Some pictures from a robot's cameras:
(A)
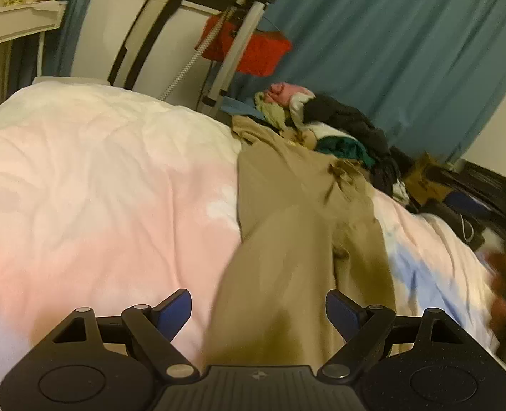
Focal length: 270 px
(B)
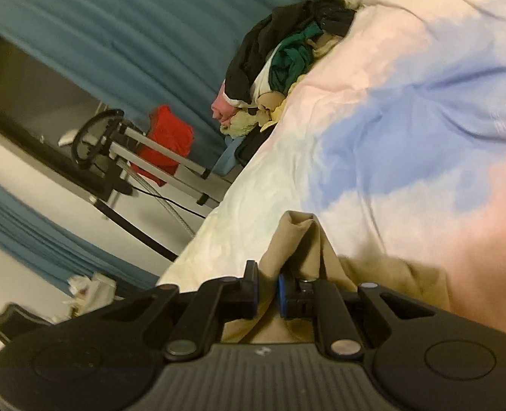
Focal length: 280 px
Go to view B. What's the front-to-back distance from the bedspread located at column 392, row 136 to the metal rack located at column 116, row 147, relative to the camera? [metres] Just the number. 0.643
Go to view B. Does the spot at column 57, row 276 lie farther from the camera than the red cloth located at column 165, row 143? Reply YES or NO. YES.
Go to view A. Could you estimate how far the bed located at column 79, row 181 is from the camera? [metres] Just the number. 0.218
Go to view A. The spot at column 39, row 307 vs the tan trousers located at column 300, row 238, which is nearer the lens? spot at column 39, row 307
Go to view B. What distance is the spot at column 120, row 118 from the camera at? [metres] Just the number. 1.034
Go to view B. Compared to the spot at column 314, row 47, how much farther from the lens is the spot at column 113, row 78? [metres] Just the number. 0.277
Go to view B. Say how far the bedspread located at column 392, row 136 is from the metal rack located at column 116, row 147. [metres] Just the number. 0.896
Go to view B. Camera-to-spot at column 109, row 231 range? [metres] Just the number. 1.705
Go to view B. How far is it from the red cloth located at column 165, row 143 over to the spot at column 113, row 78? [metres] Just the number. 0.533
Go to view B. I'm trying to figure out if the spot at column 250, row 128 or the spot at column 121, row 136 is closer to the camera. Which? spot at column 121, row 136
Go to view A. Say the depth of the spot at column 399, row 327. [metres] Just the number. 0.077
